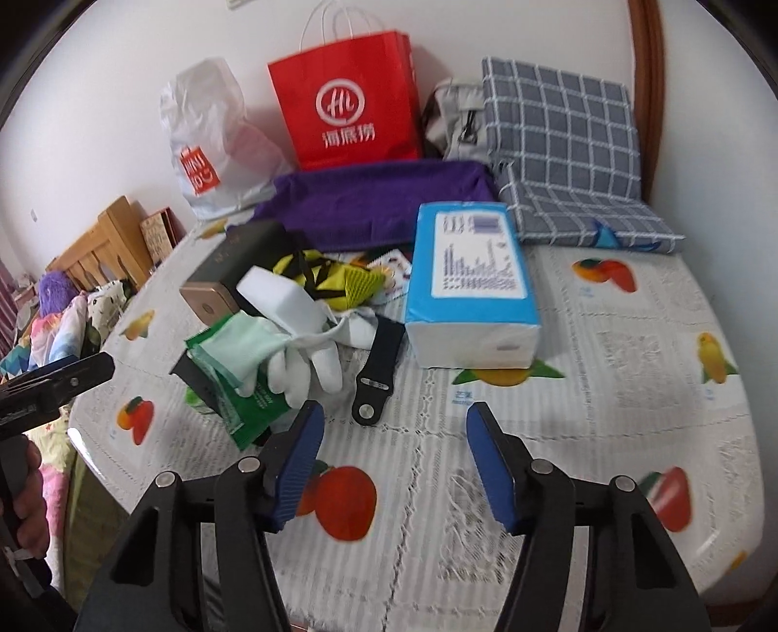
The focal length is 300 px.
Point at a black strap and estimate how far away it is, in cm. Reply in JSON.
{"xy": [377, 375], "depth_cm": 22.6}
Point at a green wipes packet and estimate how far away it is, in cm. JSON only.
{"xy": [243, 404], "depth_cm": 19.9}
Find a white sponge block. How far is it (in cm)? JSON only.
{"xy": [280, 297], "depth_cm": 21.5}
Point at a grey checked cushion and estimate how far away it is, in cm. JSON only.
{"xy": [559, 127], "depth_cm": 31.5}
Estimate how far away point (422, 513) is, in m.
0.162
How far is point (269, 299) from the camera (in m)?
0.222
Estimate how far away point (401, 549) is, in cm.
14.8
